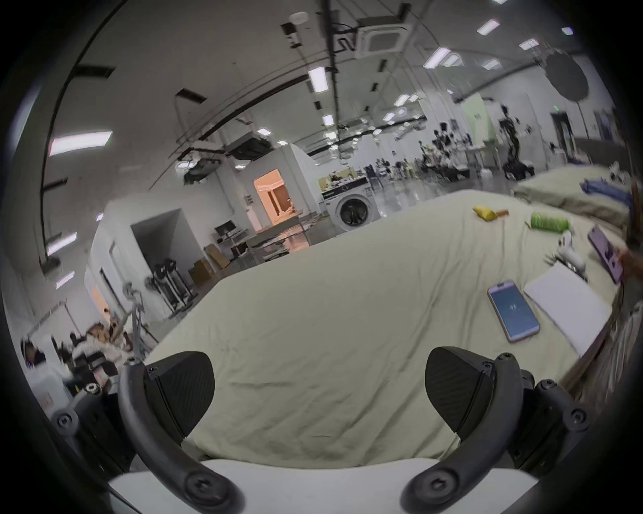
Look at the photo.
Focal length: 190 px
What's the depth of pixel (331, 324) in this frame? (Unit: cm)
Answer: About 47.6 cm.
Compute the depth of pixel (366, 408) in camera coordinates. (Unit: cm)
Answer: Roughly 24.1 cm.
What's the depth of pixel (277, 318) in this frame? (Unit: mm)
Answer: I'd estimate 602 mm.
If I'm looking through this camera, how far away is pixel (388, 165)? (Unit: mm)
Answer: Around 7424 mm.
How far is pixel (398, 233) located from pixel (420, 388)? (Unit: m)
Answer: Around 0.693 m, point to point.
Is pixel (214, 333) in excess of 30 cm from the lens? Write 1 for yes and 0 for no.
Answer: 1
